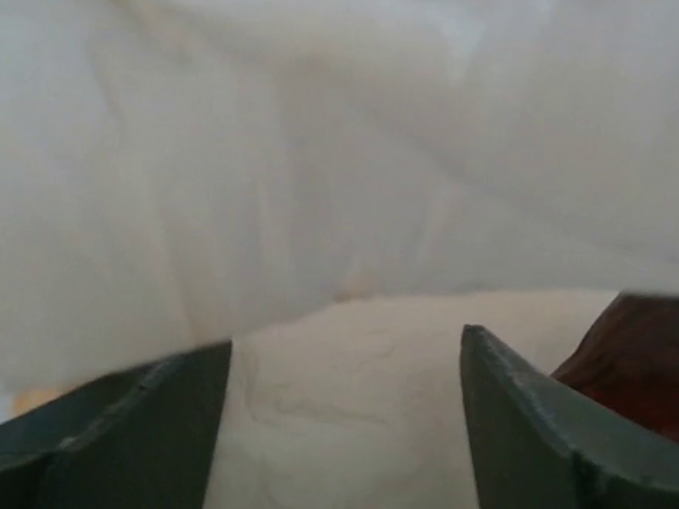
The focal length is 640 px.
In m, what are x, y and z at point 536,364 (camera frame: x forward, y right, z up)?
(0.168, 0.053, -0.029)

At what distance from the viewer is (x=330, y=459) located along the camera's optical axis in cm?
14.3

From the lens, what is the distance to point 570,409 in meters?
0.09

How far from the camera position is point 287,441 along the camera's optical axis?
144 mm

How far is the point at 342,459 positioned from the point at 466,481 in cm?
2.9

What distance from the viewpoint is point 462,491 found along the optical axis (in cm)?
14.3

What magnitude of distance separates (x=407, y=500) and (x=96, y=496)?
79mm

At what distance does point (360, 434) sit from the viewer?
0.15 metres

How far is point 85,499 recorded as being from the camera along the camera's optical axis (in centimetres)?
7.6

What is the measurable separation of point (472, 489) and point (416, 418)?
20 millimetres

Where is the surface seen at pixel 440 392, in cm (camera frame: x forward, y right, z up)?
(15.7, 2.5, -3.4)

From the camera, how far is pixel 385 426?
0.492 ft

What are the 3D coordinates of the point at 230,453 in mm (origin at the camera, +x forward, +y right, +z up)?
(141, -24, -44)

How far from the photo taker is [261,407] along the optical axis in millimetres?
148

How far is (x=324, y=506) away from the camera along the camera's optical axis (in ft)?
0.45

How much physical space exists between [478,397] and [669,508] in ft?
0.25
